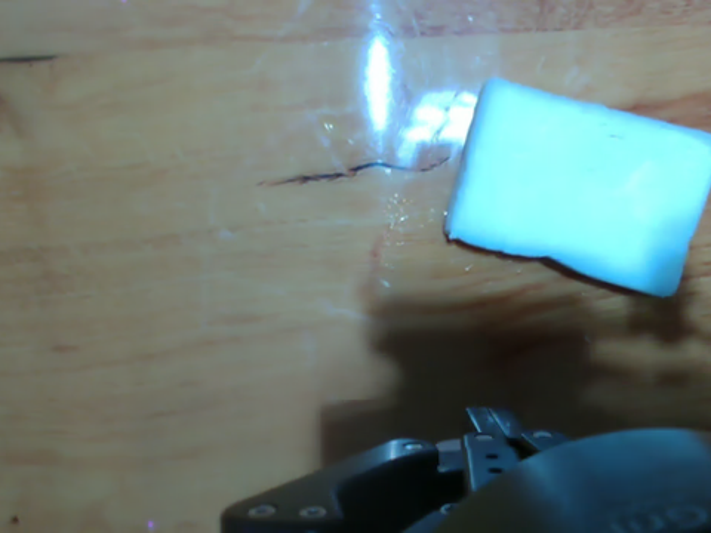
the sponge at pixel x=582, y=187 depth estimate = 0.260 meters
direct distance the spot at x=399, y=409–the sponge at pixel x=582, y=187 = 0.126 meters
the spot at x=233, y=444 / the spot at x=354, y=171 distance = 0.137 meters
